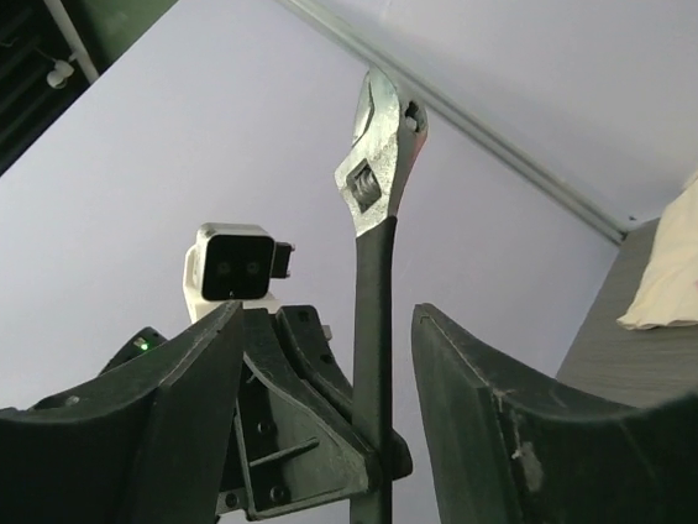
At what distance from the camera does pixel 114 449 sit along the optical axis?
0.063 meters

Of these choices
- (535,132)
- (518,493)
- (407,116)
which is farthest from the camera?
(535,132)

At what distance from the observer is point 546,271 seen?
2.952 feet

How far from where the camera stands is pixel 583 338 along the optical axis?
82.0cm

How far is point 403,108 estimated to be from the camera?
0.520 ft

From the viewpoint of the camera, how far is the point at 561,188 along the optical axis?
3.032ft

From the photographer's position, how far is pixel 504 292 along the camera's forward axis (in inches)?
34.56

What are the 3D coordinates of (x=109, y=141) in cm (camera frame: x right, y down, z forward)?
(-38.7, -19.5, 76.5)

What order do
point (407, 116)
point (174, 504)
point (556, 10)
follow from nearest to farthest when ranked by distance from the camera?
point (174, 504)
point (407, 116)
point (556, 10)

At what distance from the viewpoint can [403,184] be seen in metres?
0.169

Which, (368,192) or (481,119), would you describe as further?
(481,119)

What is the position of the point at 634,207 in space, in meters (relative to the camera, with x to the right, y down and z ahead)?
(0.514, -0.099, 0.883)

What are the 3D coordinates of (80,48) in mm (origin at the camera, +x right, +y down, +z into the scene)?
(-1058, -841, 1852)

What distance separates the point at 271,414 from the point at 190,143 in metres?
0.657

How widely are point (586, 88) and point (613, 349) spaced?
0.392m

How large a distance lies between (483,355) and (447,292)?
0.775 m

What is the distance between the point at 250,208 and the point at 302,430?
24.21 inches

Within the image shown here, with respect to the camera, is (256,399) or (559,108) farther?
(559,108)

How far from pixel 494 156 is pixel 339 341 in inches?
18.31

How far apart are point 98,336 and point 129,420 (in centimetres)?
72.0

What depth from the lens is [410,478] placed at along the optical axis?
0.785m

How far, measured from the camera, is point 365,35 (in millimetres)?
899
